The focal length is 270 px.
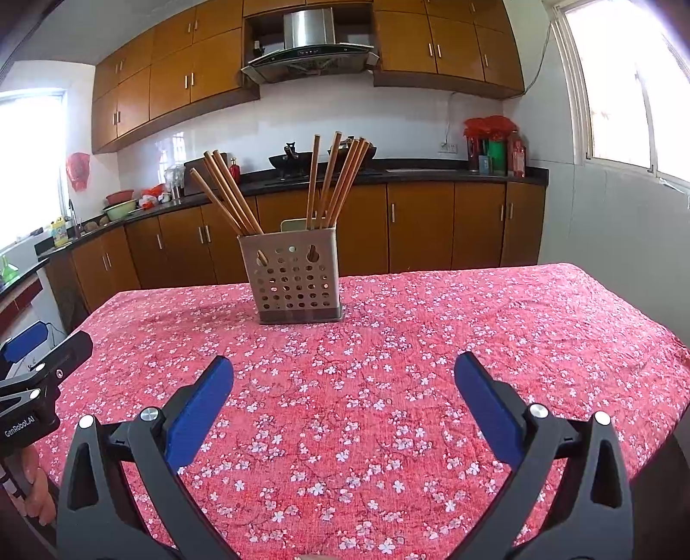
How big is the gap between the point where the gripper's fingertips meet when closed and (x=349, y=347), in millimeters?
211

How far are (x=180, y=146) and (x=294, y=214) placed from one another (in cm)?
140.9

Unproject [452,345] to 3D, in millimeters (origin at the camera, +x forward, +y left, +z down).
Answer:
(315, -138, 84)

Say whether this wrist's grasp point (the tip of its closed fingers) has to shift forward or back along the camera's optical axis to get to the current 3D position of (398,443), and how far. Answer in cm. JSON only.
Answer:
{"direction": "forward", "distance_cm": 7.1}

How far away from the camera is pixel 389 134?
5.880 ft

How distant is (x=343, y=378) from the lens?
28.5 centimetres

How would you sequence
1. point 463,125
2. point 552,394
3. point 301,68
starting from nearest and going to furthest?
point 552,394, point 301,68, point 463,125

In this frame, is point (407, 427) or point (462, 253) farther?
point (462, 253)

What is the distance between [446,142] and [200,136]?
2019 millimetres

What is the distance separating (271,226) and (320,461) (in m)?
1.463

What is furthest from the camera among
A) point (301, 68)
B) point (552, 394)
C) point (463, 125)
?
point (463, 125)

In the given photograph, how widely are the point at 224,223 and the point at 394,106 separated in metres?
1.502

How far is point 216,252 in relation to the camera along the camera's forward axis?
5.152ft

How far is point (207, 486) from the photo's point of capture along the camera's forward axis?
0.155 m

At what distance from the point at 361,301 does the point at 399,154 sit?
1.775m

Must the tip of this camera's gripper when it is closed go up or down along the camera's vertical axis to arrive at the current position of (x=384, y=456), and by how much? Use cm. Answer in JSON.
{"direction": "down", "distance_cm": 11.5}

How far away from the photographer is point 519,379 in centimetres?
24.0

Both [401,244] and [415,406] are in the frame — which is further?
[401,244]

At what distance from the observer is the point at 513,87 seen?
4.141 feet

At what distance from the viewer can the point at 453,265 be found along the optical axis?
1.635 m

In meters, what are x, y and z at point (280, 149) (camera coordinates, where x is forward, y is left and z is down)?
(1.830, 0.487, -0.999)

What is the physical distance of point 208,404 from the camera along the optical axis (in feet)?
0.272

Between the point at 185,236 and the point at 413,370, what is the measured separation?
171.4 centimetres

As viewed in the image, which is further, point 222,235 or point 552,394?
point 222,235

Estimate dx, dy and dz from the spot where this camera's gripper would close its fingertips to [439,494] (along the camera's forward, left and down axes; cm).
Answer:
(1.9, -7.4, 13.2)

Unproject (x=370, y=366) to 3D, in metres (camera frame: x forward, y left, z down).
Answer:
(0.299, -0.031, 0.101)

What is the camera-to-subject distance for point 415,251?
5.227 ft
